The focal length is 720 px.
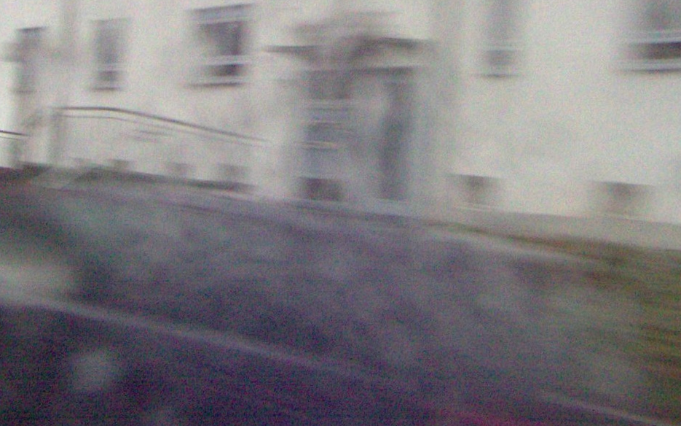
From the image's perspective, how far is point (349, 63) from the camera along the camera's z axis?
20.4ft

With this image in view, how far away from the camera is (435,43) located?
1091 centimetres

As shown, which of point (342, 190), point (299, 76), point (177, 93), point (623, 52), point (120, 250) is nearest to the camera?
point (120, 250)

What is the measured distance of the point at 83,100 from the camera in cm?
1448

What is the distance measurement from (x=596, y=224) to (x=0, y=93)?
13010mm

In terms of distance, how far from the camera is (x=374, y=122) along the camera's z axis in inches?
453

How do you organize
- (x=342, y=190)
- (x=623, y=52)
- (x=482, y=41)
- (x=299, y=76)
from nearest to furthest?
(x=342, y=190)
(x=623, y=52)
(x=482, y=41)
(x=299, y=76)

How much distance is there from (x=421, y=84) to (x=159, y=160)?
5250 mm

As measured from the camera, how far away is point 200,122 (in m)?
13.0

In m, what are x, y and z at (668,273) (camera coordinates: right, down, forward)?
(2.46, 0.43, 5.78)

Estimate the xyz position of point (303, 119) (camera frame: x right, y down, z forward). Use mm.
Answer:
(-641, -1528, 12091)

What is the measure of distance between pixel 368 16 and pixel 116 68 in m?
9.24

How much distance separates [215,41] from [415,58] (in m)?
5.51

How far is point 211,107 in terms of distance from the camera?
1287 centimetres

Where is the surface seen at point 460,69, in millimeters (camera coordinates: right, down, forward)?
(1730, -2033, 10707)

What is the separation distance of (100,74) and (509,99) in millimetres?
8513

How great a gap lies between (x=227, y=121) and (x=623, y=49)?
6445 mm

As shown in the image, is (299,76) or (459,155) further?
(299,76)

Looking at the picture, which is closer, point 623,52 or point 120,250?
point 120,250

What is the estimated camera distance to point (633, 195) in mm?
9784

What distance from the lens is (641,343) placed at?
5130 mm

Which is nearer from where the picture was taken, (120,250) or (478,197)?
(120,250)

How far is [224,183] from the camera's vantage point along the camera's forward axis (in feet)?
35.0
